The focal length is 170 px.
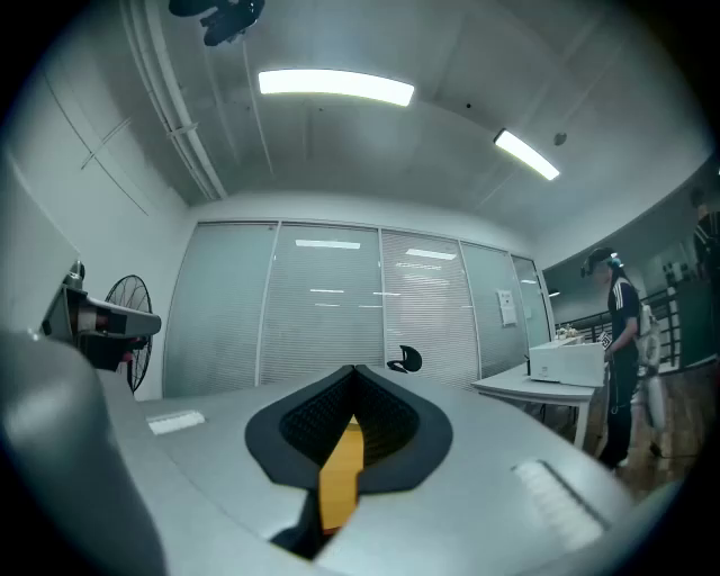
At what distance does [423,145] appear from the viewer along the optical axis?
1724mm

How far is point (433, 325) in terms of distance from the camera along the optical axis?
4.992 ft

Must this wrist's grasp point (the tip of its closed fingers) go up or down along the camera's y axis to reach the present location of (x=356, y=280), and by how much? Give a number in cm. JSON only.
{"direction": "up", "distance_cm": 10.9}

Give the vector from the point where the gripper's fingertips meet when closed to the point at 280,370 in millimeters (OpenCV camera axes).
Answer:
(-624, 619, 1103)

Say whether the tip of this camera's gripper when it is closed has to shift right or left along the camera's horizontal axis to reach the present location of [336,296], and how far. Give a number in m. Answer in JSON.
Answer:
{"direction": "left", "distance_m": 0.191}

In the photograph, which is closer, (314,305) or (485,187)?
(314,305)

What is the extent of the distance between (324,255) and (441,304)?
1.243m

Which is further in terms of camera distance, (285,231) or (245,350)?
(285,231)

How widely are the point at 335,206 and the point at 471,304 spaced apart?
72.47 inches

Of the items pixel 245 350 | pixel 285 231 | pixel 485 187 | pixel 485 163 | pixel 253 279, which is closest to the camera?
pixel 245 350

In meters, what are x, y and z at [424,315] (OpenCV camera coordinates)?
(0.615, 0.272, 1.538)

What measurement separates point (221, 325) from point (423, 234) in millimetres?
2211

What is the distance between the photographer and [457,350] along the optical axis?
148.4cm

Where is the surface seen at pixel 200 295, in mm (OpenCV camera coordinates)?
(-1482, 79, 1245)

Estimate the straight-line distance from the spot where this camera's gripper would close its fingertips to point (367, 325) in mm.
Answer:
1357

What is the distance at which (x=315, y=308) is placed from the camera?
140.6 centimetres

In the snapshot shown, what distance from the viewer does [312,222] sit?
1623mm

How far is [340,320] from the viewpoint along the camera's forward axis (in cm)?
141.1

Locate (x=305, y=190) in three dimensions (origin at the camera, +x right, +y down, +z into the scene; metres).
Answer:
(-0.623, -1.106, 1.754)

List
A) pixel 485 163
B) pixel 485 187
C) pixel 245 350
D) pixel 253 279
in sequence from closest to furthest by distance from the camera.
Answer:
pixel 245 350 < pixel 253 279 < pixel 485 163 < pixel 485 187

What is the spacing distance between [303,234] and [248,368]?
130.7cm

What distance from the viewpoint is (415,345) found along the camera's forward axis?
4.718 ft

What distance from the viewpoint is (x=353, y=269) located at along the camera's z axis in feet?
5.144

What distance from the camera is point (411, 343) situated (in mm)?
1437

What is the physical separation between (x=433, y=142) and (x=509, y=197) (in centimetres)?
164.4

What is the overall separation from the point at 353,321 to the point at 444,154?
239.9 cm

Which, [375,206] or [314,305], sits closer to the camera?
[314,305]
